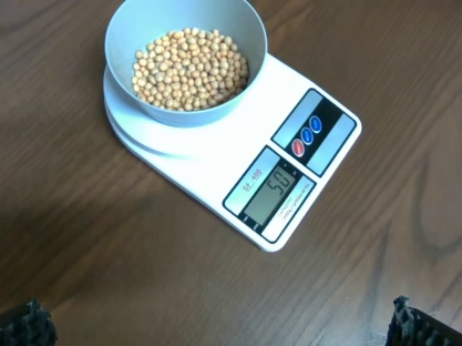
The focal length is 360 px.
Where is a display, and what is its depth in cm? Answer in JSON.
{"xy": [273, 192], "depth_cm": 30.6}
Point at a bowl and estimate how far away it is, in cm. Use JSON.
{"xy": [145, 18], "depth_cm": 29.2}
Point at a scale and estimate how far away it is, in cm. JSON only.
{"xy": [254, 162], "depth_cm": 30.9}
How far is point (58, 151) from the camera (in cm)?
32.7
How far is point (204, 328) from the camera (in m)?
0.289
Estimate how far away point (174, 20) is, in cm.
30.8
